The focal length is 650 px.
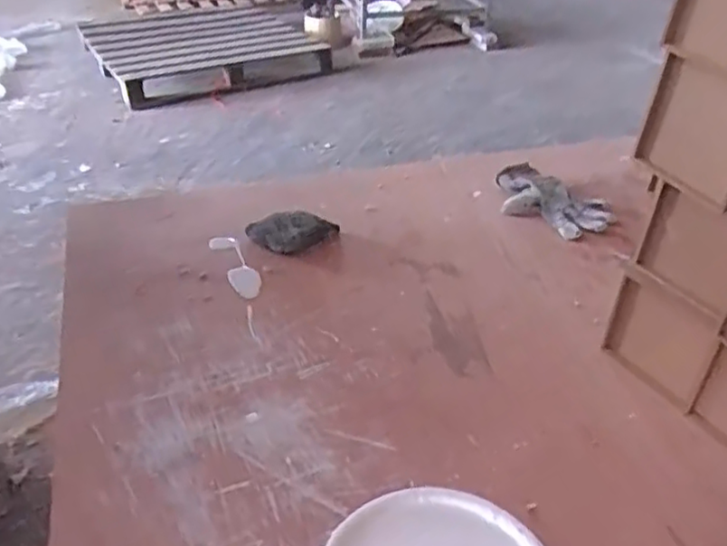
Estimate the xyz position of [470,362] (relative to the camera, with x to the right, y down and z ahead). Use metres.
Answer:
(0.119, 0.099, 0.719)

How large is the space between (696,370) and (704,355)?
0.064 feet

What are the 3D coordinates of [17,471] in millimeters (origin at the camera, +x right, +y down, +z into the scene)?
(-737, 423, 1377)

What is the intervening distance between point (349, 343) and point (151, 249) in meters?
0.327

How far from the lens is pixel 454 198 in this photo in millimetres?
1010

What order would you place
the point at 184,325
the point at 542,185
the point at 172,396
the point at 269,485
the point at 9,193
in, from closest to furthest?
1. the point at 269,485
2. the point at 172,396
3. the point at 184,325
4. the point at 542,185
5. the point at 9,193

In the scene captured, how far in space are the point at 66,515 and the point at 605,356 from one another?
0.568 meters

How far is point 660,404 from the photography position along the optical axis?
679mm

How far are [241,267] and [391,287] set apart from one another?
19.1 cm

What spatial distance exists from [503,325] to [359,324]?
17.3cm

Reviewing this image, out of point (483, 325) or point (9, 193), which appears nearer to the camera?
point (483, 325)

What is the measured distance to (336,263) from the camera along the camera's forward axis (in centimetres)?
84.8

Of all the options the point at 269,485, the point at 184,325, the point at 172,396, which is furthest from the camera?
the point at 184,325

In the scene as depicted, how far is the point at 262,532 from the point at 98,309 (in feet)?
1.228

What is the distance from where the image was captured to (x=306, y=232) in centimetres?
86.9

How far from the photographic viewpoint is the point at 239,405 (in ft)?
2.124

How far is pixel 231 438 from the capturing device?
61.4 centimetres

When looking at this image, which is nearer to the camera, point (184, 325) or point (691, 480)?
point (691, 480)

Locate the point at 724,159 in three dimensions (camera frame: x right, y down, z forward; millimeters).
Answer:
(338, -106, 604)

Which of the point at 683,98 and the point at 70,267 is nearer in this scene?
the point at 683,98

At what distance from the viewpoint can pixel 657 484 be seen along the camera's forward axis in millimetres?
597

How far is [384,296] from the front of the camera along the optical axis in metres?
0.799

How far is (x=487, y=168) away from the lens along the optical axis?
105.8 cm
